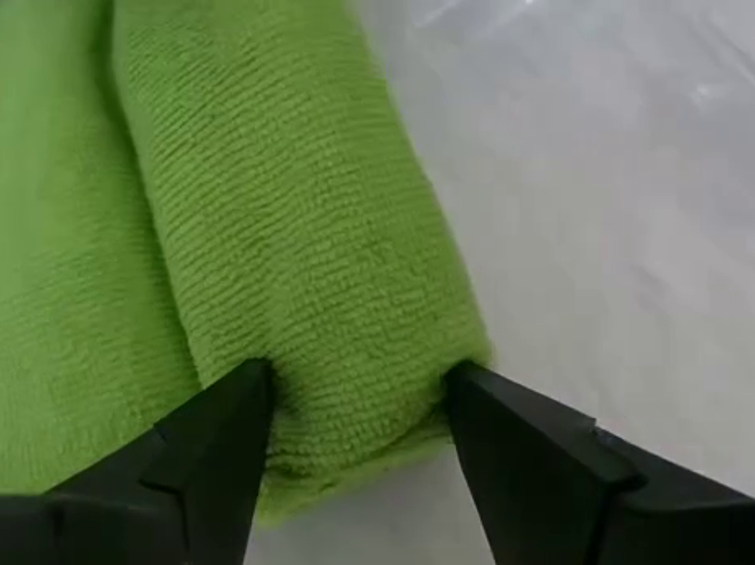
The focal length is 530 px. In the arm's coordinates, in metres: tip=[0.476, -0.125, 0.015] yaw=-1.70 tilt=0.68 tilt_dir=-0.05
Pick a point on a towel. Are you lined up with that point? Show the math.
Towel: pixel (276, 213)
Spot straight below the gripper: (363, 391)
Offset right in the picture: about -0.017 m
Offset up in the picture: about 0.034 m
Picture right, in the arm's axes = (cos(yaw), sin(yaw)) = (cos(-1.70), sin(-1.70)) = (-0.129, -0.992)
Picture up, in the arm's axes = (-sin(yaw), cos(yaw)) = (0.992, -0.129)
Move = offset right * picture right + offset up * picture up = -0.017 * (-0.129, -0.992) + 0.034 * (0.992, -0.129) = (0.036, 0.012) m
Goal = tip + move = (0.476, -0.125) + (0.036, 0.012) = (0.512, -0.113) m
Length of the move = sqrt(0.036^2 + 0.012^2) = 0.038 m
Lined up (within 0.02 m)? 0.038 >= 0.02, so no
